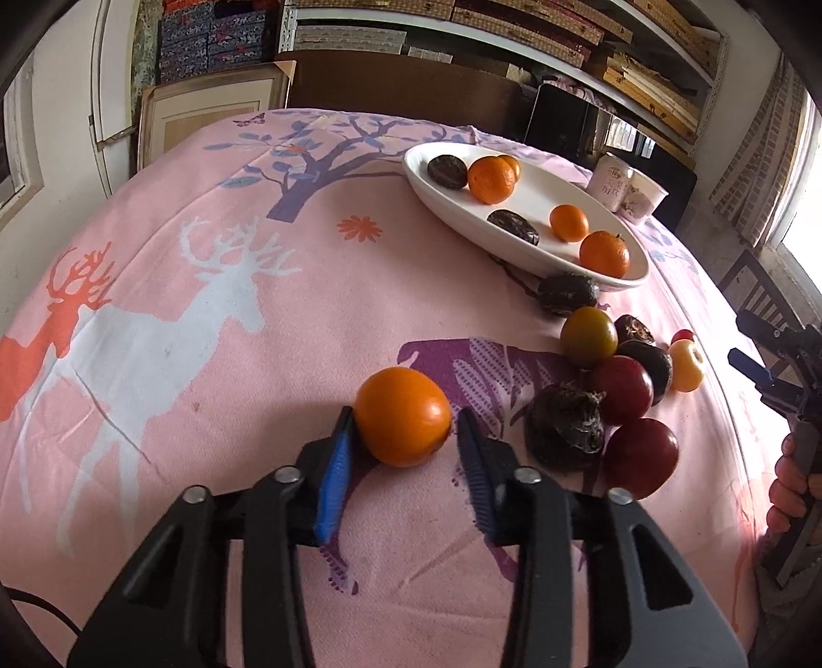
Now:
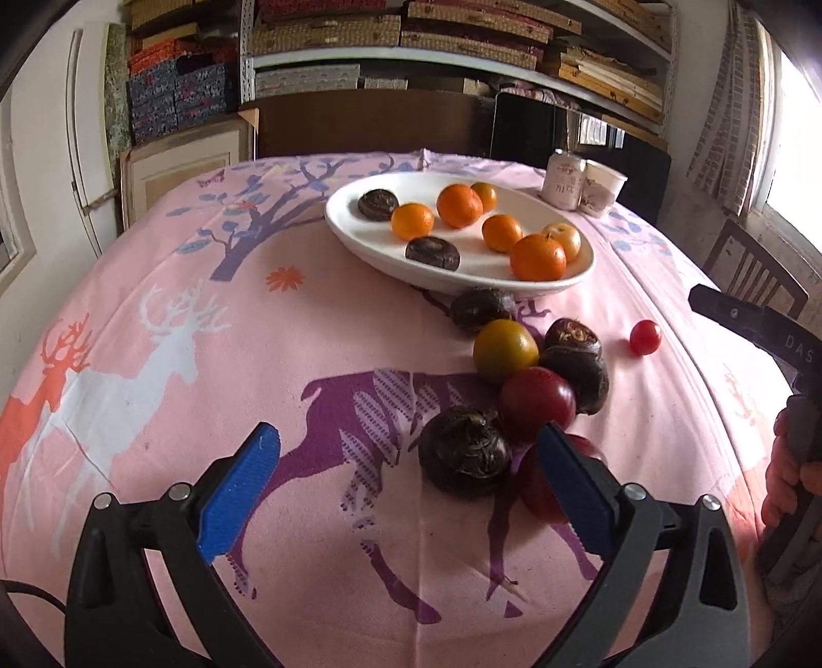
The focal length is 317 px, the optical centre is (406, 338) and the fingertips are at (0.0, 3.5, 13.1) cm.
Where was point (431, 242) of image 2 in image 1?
[514, 218]
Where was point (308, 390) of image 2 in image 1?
[404, 353]
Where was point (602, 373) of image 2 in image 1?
[670, 370]
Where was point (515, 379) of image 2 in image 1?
[606, 364]
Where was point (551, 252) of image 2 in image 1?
[620, 251]
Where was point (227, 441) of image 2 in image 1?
[310, 406]
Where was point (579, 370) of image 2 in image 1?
[657, 364]
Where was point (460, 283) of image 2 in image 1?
[556, 265]
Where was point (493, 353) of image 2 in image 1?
[583, 337]
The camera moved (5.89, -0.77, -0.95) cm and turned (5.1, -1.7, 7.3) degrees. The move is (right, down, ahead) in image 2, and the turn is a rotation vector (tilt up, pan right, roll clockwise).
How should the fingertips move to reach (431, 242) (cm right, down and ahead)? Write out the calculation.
Match in image 1: (514, 218)
Lens distortion: too large to triangulate
Estimated depth ≈ 22.7 cm
Right of the camera ≈ 1.9 cm
Down from the camera ≈ -7.1 cm
Offset = (right, down, depth) - fingertips = (1.9, -7.1, 22.7) - (0.0, 3.5, 13.1) = (1.9, -10.6, 9.6) cm
Between the fingers? no
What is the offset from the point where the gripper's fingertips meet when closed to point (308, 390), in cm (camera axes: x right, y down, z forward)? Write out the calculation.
Match in image 1: (404, 353)
Lens distortion: small
Without the rotation = (404, 353) rotated by (-5.1, 1.7, -7.3) degrees = (417, 381)
Shift in x = 417 - 308 = 109 px
Pixels from centre = 417 - 406 = 11 px
Depth = (focal length * move right - pixels from centre * move ahead) / shift = (317 * 5.89 - 11 * (-0.95)) / 109 = (1867.13 - (-10.45)) / 109 = 1877.58 / 109 = 17.2 cm
Right of the camera ≈ -5.6 cm
Down from the camera ≈ 3.0 cm
Offset = (right, down, depth) - fingertips = (-5.6, 3.0, 17.2) - (0.0, 3.5, 13.1) = (-5.6, -0.5, 4.1) cm
Between the fingers? no
